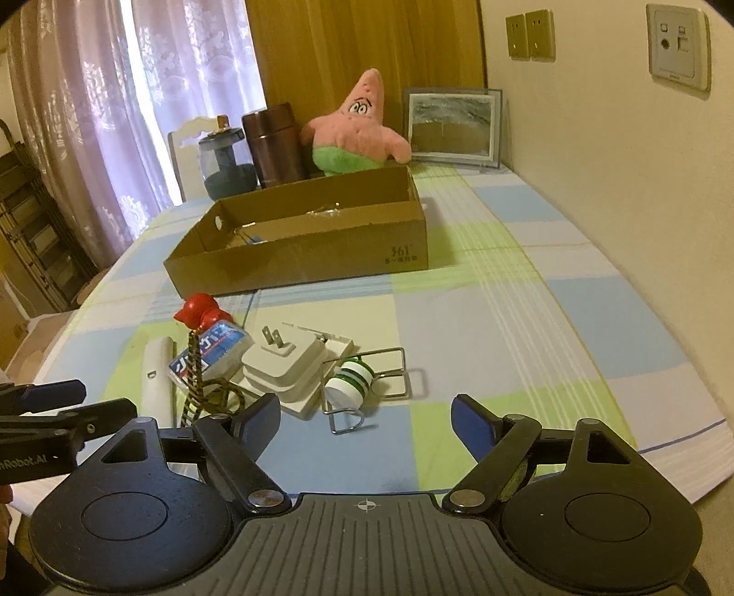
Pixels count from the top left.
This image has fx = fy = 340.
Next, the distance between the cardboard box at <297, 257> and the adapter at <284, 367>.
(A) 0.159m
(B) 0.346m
A
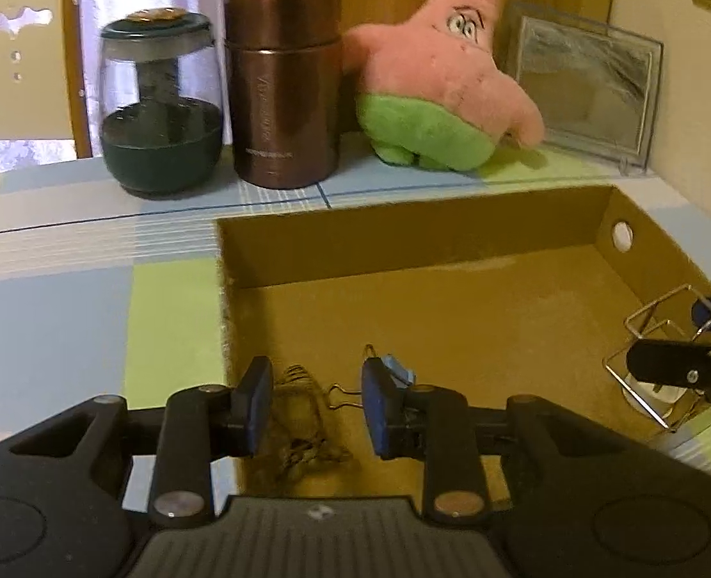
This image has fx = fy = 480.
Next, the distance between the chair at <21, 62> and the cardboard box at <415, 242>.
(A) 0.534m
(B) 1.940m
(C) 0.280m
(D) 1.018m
D
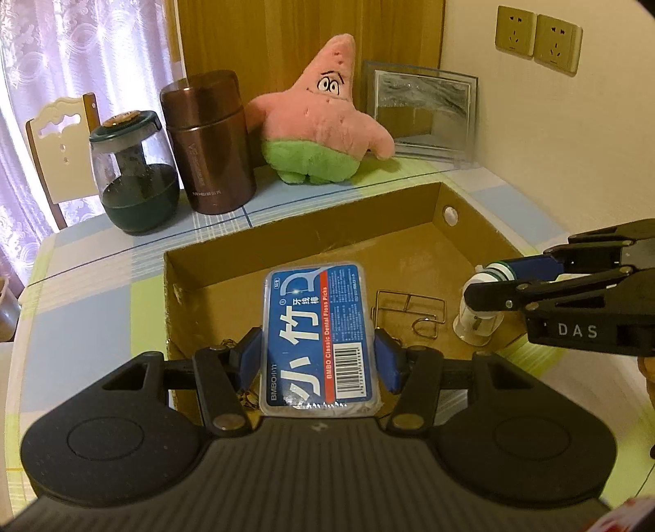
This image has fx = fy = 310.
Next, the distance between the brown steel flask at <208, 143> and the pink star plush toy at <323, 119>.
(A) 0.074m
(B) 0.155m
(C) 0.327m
B
